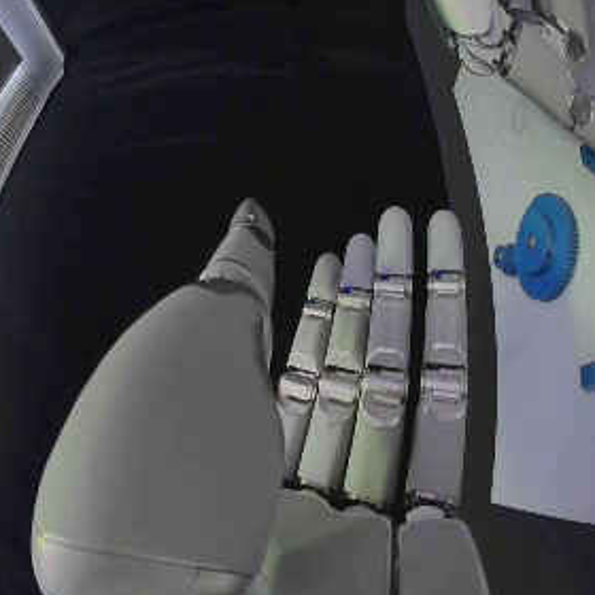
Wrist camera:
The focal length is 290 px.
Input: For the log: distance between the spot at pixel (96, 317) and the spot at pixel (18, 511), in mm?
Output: 548 millimetres
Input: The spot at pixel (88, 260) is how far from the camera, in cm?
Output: 67.8 centimetres
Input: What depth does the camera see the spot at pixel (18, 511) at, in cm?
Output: 47.2 centimetres
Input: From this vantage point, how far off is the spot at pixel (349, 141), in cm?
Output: 69.7 centimetres
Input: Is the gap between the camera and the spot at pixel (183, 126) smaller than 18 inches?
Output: nope
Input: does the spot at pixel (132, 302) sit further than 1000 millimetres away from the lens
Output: nope
